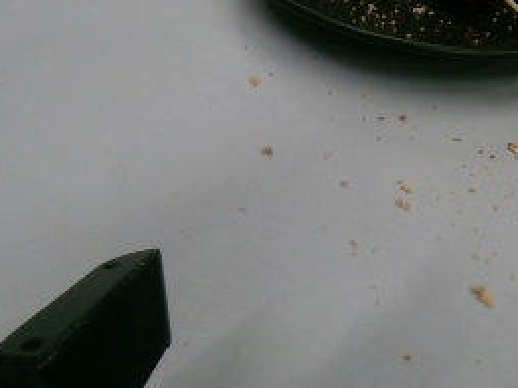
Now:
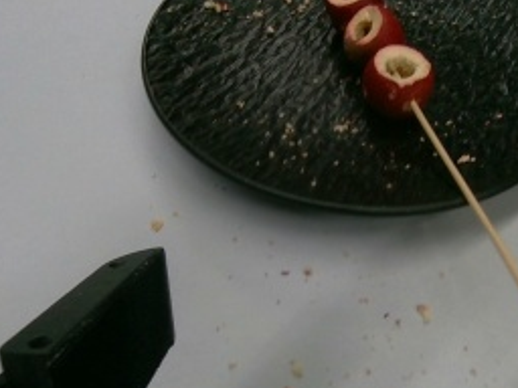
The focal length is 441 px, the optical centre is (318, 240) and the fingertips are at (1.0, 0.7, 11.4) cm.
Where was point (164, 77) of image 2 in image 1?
out of view
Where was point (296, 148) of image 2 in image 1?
[382, 19]
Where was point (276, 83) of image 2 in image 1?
out of view
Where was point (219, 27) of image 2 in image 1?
out of view
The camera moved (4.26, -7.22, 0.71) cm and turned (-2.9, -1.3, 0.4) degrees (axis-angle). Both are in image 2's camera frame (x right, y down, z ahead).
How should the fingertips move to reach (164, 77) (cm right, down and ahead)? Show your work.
Same point in image 1: out of view, so can't triangulate
Depth: about 19.5 cm
Right of the camera = (x - centre x) * depth / focal length = (164 - 318) * 19.5 / 441 = -6.8 cm
Down from the camera = (y - centre y) * depth / focal length = (77 - 240) * 19.5 / 441 = -7.2 cm
From the fingertips = (right, down, depth) - fingertips = (-6.8, -7.2, 19.5) - (1.0, 0.7, 11.4) = (-7.8, -7.9, 8.1) cm
If I closed now, would that point be between the fingertips? no
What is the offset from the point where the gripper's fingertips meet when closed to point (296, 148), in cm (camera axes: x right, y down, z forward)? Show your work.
Same point in image 1: (382, 19)
Lens distortion: small
With the camera's turn undone = (382, 19) rotated by (2.9, 1.3, -0.4) degrees = (392, -11)
Parallax in y = -11 - 148 = -159 px
Pixels from centre = -11 - 240 = -251 px
Depth = (focal length * move down - pixels from centre * move ahead) / parallax = (441 * (-7.22) - (-251) * 0.71) / (-159) = (-3184.02 - (-178.21)) / (-159) = -3005.81 / (-159) = 18.9 cm
Right of the camera = (x - centre x) * depth / focal length = (296 - 318) * 18.9 / 441 = -0.9 cm
Down from the camera = (y - centre y) * depth / focal length = (148 - 240) * 18.9 / 441 = -3.9 cm
From the fingertips = (right, down, depth) - fingertips = (-0.9, -3.9, 18.9) - (1.0, 0.7, 11.4) = (-1.9, -4.6, 7.5) cm
If I closed now, would that point be between the fingertips? no
